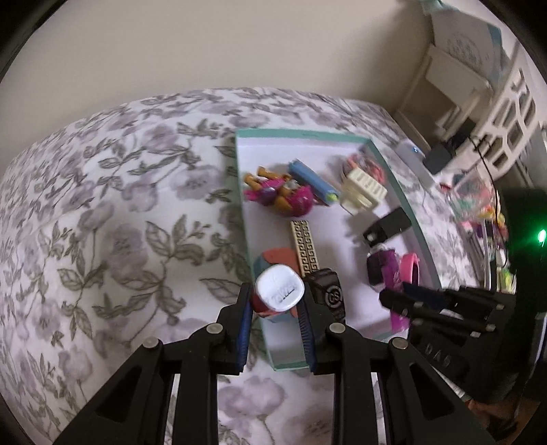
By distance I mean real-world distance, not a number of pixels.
Straight-line distance, the spot at pixel (298, 191) to the spot at pixel (185, 131)? 22.8 centimeters
Looking at this photo, what's the depth of the spot at pixel (377, 68)? 38.7 centimeters
Give the depth of the spot at pixel (235, 332) relative to the camera. 7.8 centimeters
is the spot at pixel (298, 191) further away than 40 centimeters from cam
Return a boolean. false
depth check: the spot at pixel (172, 361) vs the spot at pixel (256, 85), which is farther the spot at pixel (256, 85)
